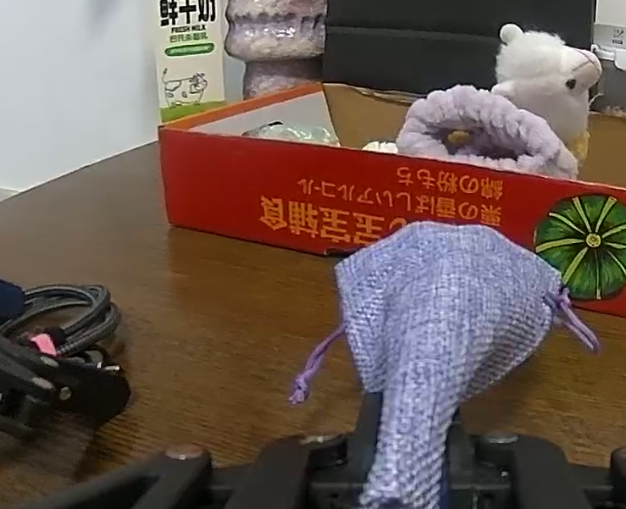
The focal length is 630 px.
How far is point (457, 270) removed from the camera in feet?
0.502

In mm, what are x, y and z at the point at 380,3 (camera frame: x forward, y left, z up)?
(566, -59, 239)

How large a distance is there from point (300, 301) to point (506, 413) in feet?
0.443

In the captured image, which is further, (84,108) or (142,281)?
(84,108)

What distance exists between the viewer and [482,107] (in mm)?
338

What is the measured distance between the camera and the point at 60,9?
91.3 centimetres

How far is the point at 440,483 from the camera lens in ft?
0.309

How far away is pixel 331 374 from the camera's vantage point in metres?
0.275

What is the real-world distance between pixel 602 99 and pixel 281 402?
425 millimetres

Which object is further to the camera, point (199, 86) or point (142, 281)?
point (199, 86)

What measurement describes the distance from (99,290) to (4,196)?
0.958 m

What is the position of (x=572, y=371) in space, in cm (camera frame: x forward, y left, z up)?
(26.5, -11.6, -5.3)

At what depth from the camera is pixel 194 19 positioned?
0.621m

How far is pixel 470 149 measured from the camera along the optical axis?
35.7 cm

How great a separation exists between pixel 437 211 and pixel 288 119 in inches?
9.99

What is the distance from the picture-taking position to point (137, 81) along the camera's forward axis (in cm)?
88.5

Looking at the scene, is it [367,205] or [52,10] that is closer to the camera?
[367,205]

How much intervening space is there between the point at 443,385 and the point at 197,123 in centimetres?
38.0

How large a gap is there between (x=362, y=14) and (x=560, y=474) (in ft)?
1.842

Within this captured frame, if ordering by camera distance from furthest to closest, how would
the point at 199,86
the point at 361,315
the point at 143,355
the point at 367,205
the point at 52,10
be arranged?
the point at 52,10 → the point at 199,86 → the point at 367,205 → the point at 143,355 → the point at 361,315

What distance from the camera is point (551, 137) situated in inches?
12.53

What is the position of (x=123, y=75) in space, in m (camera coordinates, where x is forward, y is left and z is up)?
(0.895, 0.291, 0.265)

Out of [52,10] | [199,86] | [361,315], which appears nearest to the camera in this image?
[361,315]
